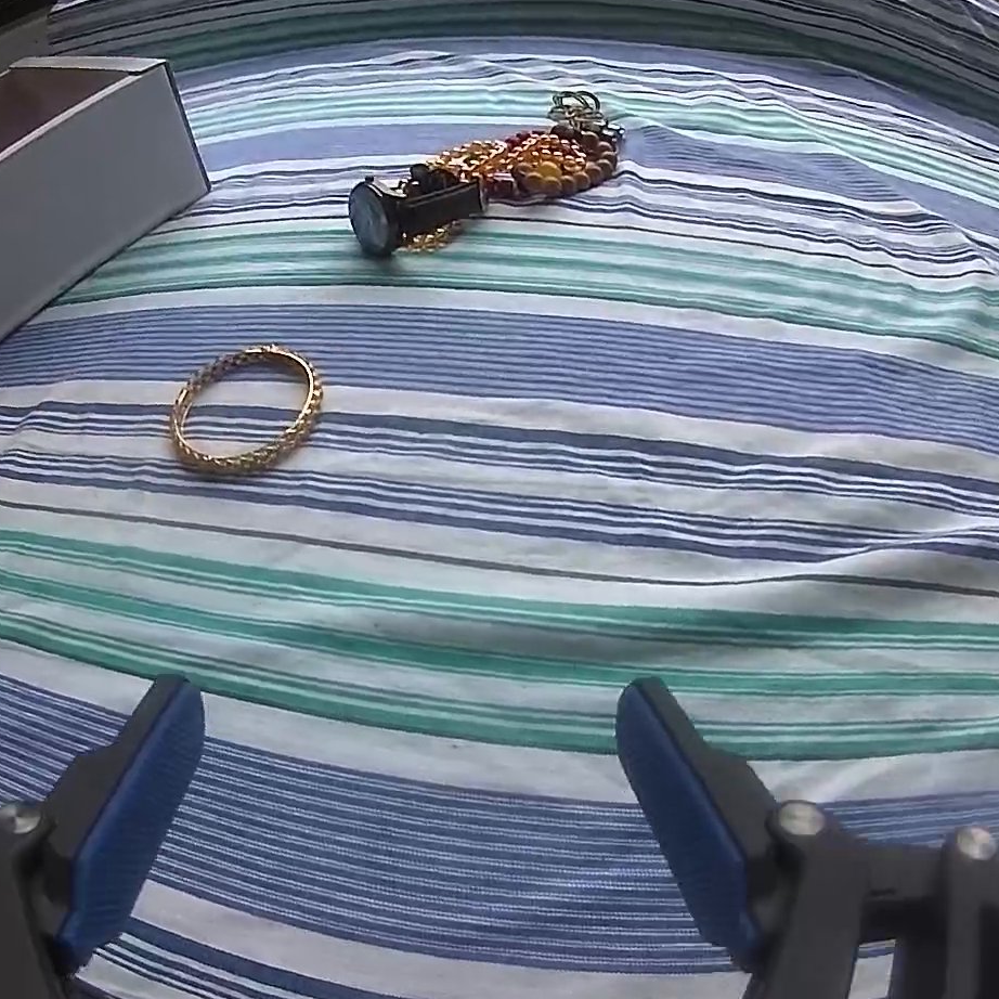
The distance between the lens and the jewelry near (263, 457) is 10.2 inches.
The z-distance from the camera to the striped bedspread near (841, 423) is 9.2 inches.
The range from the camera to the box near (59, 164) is 12.1 inches.
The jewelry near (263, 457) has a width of 2.7 inches.
